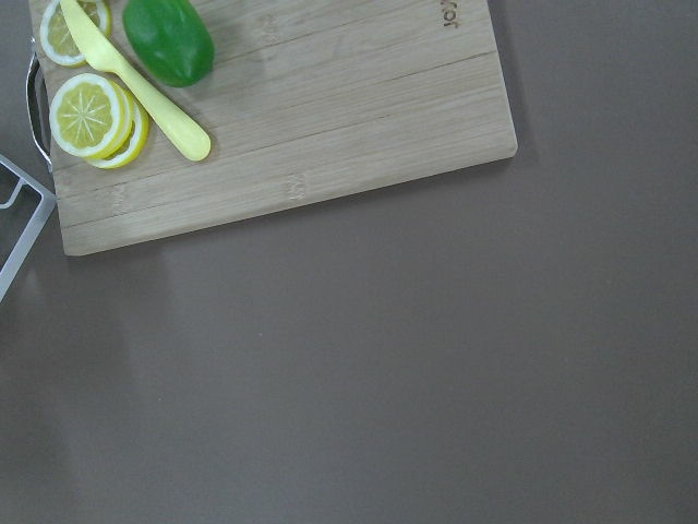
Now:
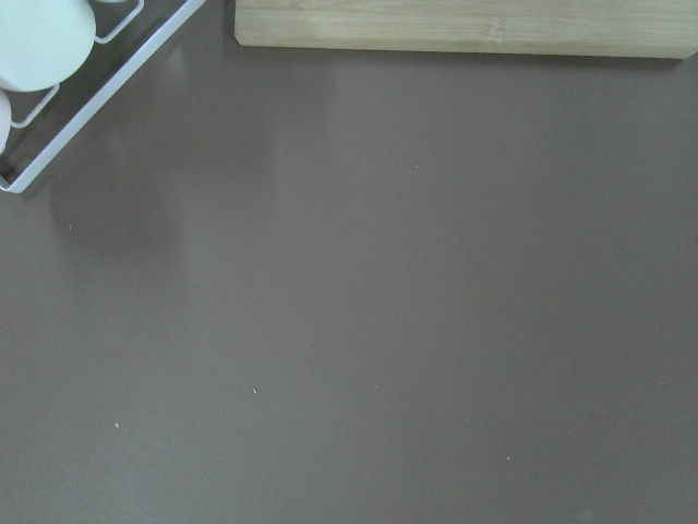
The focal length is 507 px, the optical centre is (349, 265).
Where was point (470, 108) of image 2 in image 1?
[298, 266]
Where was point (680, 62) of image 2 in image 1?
[511, 161]
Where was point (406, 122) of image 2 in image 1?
[240, 295]
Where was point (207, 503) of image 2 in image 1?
out of view
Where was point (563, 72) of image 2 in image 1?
[383, 206]
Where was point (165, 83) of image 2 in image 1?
[26, 306]
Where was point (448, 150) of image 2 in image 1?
[287, 314]
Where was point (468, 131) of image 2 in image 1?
[302, 290]
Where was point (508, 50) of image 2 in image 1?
[314, 204]
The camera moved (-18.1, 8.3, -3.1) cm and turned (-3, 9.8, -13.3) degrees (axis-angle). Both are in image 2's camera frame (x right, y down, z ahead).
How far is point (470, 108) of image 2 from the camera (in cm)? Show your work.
Same point in image 1: (298, 266)
Lens distortion: small
Without the rotation = (298, 266) rotated by (3, -9.8, 13.3) degrees = (213, 217)
Shift in x = 213 - 470 = -257 px
Pixels from centre = 213 - 349 = -136 px
Depth = (focal length * move right - pixels from centre * move ahead) / shift = (507 * (-18.1) - (-136) * (-3.1)) / (-257) = (-9176.7 - 421.6) / (-257) = -9598.3 / (-257) = 37.3 cm
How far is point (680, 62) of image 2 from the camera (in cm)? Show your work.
Same point in image 1: (511, 161)
Lens distortion: small
Without the rotation = (511, 161) rotated by (3, -9.8, 13.3) degrees = (443, 167)
Shift in x = 443 - 680 = -237 px
Pixels from centre = 443 - 349 = 94 px
Depth = (focal length * move right - pixels from centre * move ahead) / shift = (507 * (-18.1) - 94 * (-3.1)) / (-237) = (-9176.7 - (-291.4)) / (-237) = -8885.3 / (-237) = 37.5 cm
